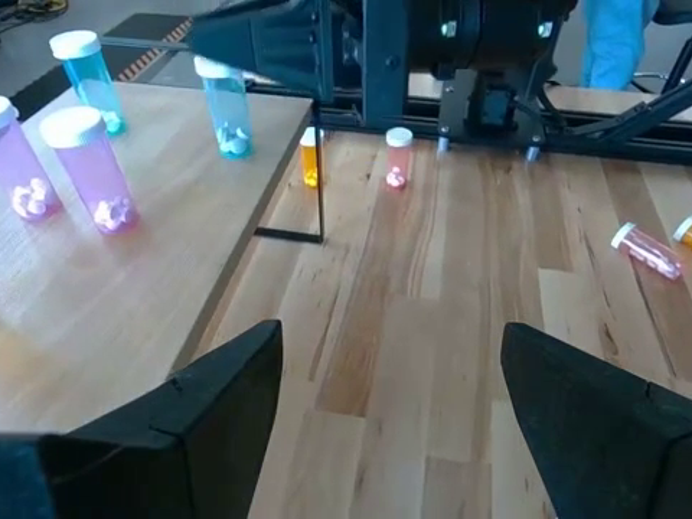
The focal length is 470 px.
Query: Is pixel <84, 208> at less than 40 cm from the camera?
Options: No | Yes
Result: Yes
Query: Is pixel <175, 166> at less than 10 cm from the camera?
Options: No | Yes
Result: No
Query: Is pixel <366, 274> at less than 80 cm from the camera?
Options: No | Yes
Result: Yes
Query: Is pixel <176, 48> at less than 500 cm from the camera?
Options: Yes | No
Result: Yes
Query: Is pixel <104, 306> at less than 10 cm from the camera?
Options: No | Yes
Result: No
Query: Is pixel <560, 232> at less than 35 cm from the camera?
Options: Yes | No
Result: No
